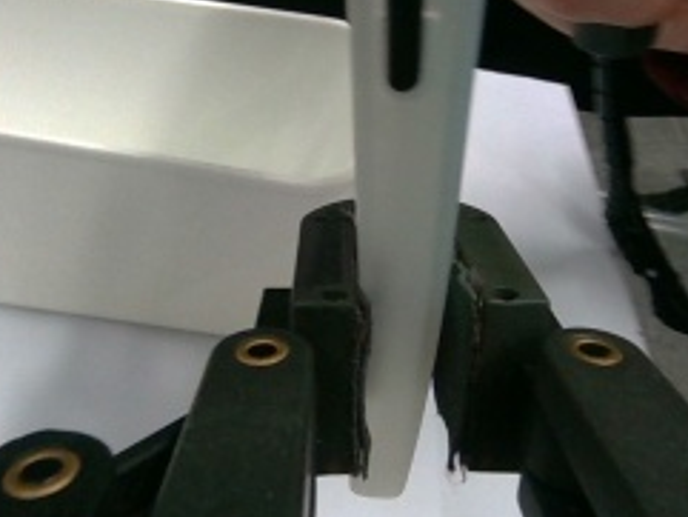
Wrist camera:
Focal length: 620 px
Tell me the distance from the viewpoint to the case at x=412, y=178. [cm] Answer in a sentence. The depth of the case at x=412, y=178 is 7.1 cm.
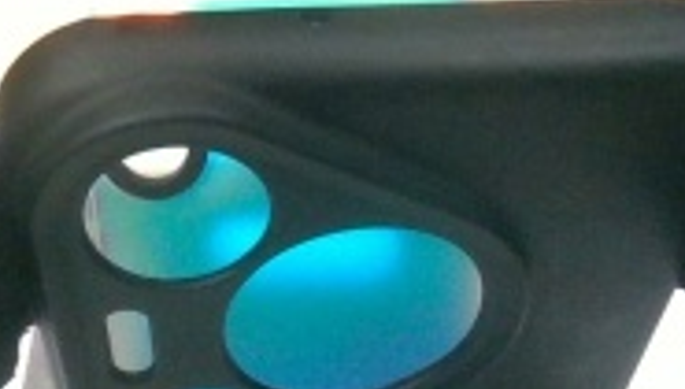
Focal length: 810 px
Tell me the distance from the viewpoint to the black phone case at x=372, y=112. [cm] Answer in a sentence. The depth of the black phone case at x=372, y=112 is 7.5 cm.
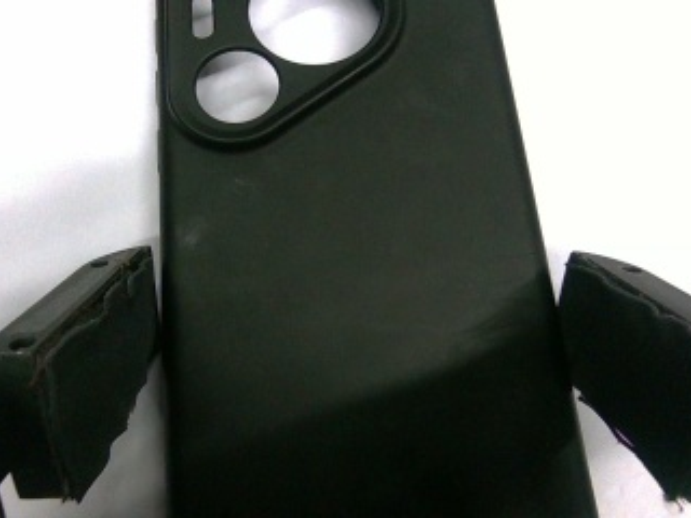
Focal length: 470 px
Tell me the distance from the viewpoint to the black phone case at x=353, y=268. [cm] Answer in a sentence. The depth of the black phone case at x=353, y=268 is 8.7 cm.
